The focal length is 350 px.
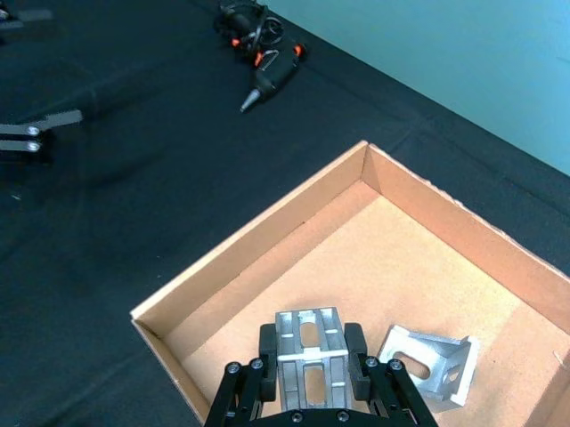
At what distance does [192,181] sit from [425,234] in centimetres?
19.2

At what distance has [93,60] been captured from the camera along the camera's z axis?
401mm

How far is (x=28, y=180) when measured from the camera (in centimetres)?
30.0

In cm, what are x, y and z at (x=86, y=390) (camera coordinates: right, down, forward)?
(-11.8, 10.6, 20.8)

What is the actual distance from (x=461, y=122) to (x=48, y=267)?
374 mm

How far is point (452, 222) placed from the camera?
0.246 metres

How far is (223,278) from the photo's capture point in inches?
9.29

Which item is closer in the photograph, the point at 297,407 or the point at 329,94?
the point at 297,407

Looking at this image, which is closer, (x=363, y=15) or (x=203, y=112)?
(x=203, y=112)

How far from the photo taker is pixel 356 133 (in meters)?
0.329

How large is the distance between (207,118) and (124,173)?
0.309 feet

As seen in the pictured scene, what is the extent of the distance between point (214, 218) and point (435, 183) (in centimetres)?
18.6

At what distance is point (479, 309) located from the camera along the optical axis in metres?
0.233

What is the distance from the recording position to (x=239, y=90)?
0.367 meters

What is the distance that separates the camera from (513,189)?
0.290m

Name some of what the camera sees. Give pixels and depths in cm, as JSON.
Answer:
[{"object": "box", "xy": [259, 239], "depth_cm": 24.0}]

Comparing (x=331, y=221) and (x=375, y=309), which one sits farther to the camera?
(x=331, y=221)

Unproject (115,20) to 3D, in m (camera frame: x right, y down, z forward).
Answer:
(-0.219, -0.252, 0.450)
